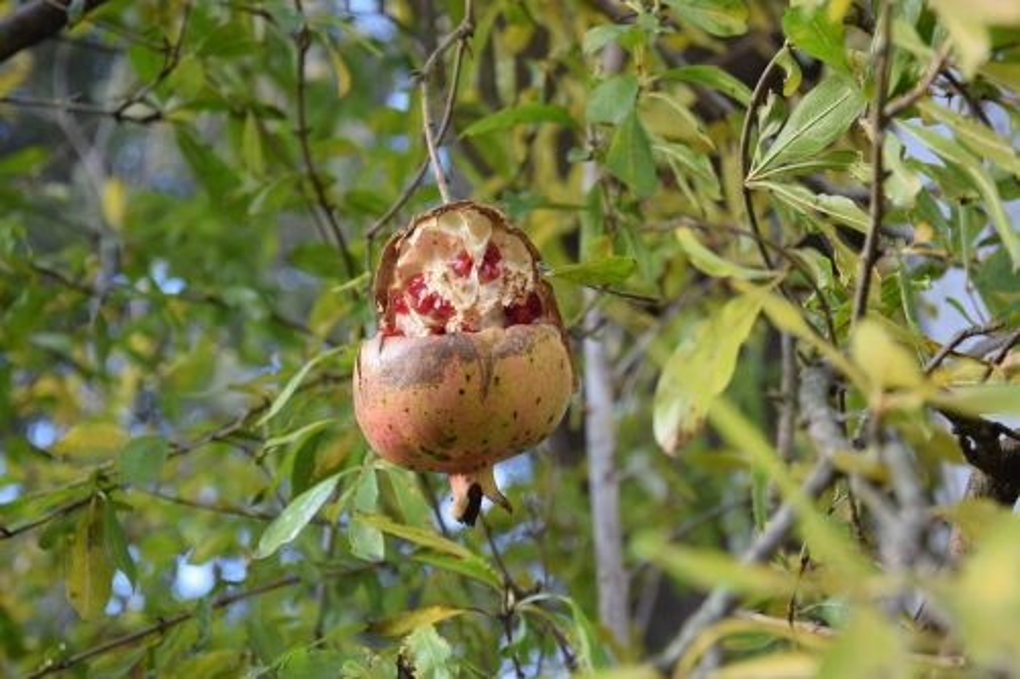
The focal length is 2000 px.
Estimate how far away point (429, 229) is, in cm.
77.0
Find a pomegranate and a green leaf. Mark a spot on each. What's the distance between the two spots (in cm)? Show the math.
Pomegranate: at (464, 351), depth ≈ 71.3 cm
Green leaf: at (702, 370), depth ≈ 63.2 cm
Gap in the image plane ≈ 7.7 cm
Depth gap = 71.3 - 63.2 = 8.1 cm
Distance = √(gap in the image plane² + depth gap²) = √(7.7² + 8.1²) = 11.2 cm
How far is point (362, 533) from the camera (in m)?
0.82
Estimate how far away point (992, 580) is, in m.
0.47
